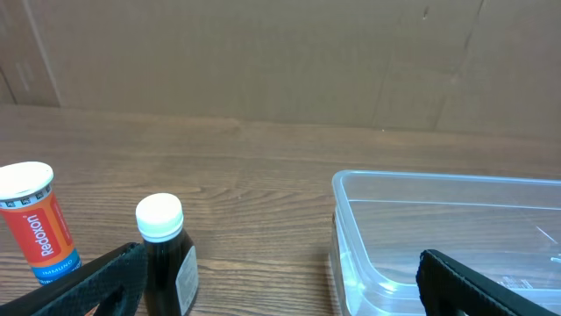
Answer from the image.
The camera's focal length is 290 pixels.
Operator: In this picture, how far from the camera is the white cap @ [159, 209]? Answer in a sentence.
Robot: Along the camera's viewing axis, the white cap @ [159, 209] is 193 mm out.
Operator: In this picture, how far from the camera is the container @ [486, 219]? Answer in a sentence.
Robot: Along the camera's viewing axis, the container @ [486, 219] is 306 mm out.
Operator: Looking at the picture, what's the actual width of the white cap @ [159, 209]? Answer in a sentence.
Robot: Width-wise, the white cap @ [159, 209] comes in at 29 mm.
